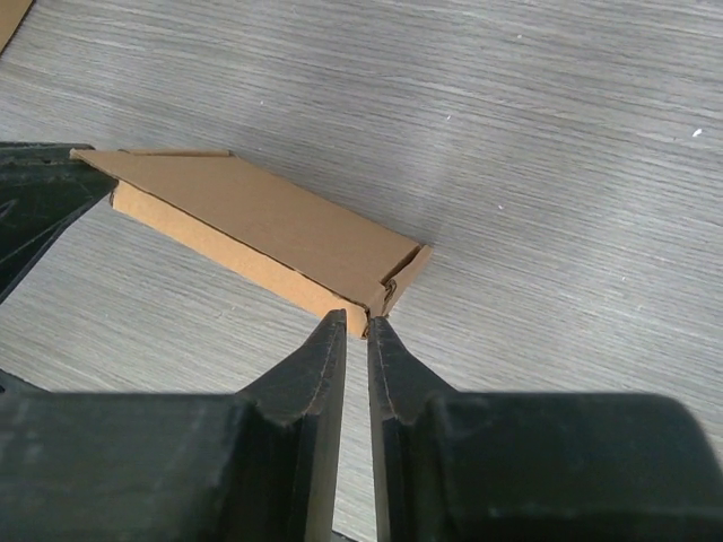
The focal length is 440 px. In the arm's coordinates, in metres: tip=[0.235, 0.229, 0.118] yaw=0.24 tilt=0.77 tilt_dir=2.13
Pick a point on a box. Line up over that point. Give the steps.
Box: pixel (285, 237)
Going straight down, the gripper lands at: (362, 317)
Gap right in the picture ≈ -0.040 m
Gap up in the picture ≈ 0.025 m
Picture right, in the arm's axes = (cos(yaw), sin(yaw)) = (cos(0.24), sin(0.24)) = (0.971, 0.238)
Picture up, in the arm's axes = (-sin(yaw), cos(yaw)) = (-0.238, 0.971)
Move = gap right × picture right + gap up × picture up = -0.040 × (0.971, 0.238) + 0.025 × (-0.238, 0.971) = (-0.045, 0.015) m
New position = tip + move = (0.235, 0.229) + (-0.045, 0.015) = (0.190, 0.244) m
Distance to move = √((-0.045)² + 0.015²) = 0.047 m
Lined up before the move (within 0.02 m)? 0.047 ≥ 0.02, so no
